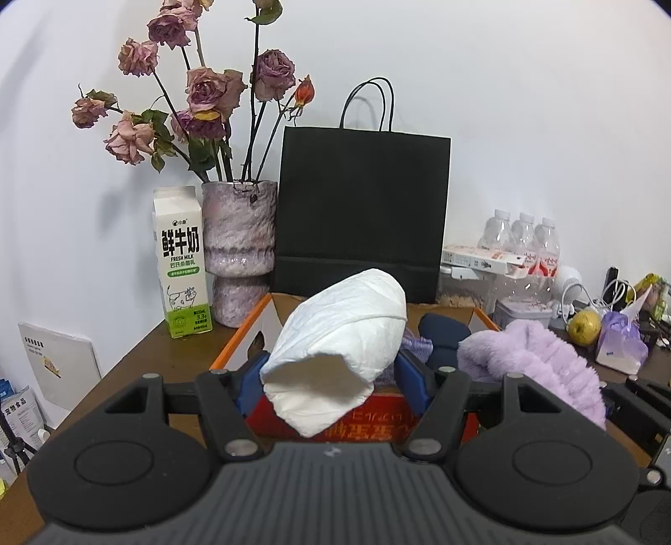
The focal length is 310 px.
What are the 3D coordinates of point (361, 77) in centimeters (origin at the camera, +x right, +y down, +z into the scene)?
(4.9, -37.2, 48.8)

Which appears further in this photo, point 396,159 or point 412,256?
point 412,256

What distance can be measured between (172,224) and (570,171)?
0.78m

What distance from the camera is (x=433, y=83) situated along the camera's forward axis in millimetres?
486

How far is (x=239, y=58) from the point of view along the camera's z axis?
18.65 inches

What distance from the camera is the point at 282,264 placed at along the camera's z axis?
478 millimetres

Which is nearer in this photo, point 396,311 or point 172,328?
point 396,311

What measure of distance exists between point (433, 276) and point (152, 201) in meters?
0.56

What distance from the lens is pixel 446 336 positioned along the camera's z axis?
0.33 m

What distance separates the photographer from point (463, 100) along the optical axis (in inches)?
19.40

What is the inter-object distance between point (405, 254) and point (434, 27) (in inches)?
18.55

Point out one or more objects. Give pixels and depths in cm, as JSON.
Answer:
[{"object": "white rolled cloth", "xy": [340, 347], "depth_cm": 12.2}, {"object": "red box", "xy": [378, 423], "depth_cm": 26.2}, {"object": "vase", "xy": [239, 251], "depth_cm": 45.5}, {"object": "milk carton", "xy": [180, 262], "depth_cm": 43.0}]

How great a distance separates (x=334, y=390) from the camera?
0.13 m

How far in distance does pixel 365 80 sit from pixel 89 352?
953 mm

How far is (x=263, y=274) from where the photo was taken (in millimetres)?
486

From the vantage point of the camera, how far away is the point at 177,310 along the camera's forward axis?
444 millimetres

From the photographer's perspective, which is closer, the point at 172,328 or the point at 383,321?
the point at 383,321

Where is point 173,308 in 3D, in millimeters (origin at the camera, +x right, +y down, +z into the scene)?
(-249, 44, 440)
